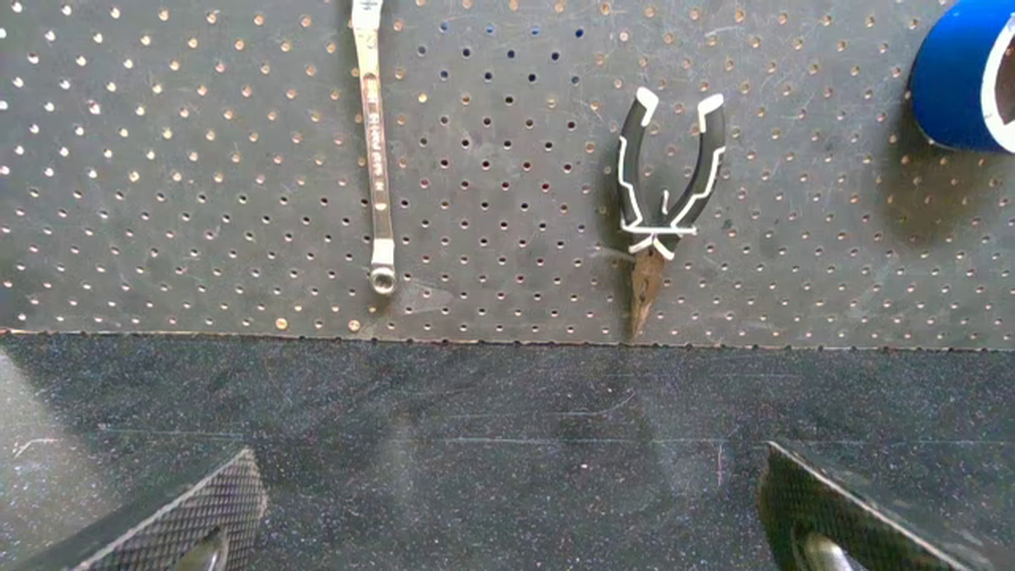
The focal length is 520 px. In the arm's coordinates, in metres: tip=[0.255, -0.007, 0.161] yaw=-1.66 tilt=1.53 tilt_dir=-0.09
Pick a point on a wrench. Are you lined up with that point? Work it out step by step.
Wrench: pixel (373, 151)
Going straight down, the gripper lands: below the image
Offset right in the image ≈ -0.090 m
Offset up in the image ≈ 0.238 m
Image right, in the arm's axes = (cos(yaw), sin(yaw)) = (cos(-1.66), sin(-1.66)) = (-0.089, -0.996)
Image up, in the arm's axes = (-sin(yaw), cos(yaw)) = (0.996, -0.089)
Move = offset right · image right + offset up · image up = -0.090 · (-0.089, -0.996) + 0.238 · (0.996, -0.089) = (0.245, 0.068) m
New position = tip + move = (0.255, -0.007) + (0.245, 0.068) = (0.500, 0.061) m
Distance to move = √(0.245² + 0.068²) = 0.254 m
Lined up (within 0.02 m)? 0.254 ≥ 0.02, so no
